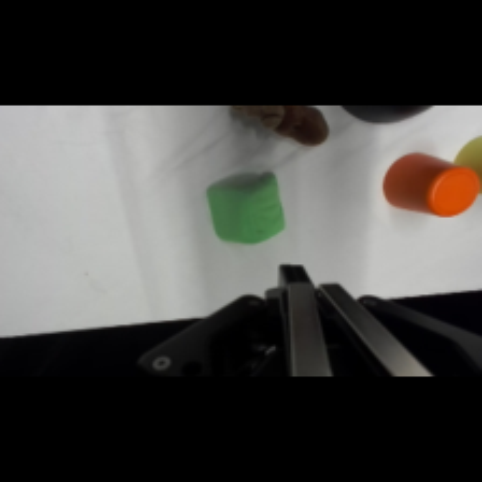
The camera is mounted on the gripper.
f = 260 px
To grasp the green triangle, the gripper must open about 0.095 meters.
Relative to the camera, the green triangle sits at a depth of 0.321 meters.
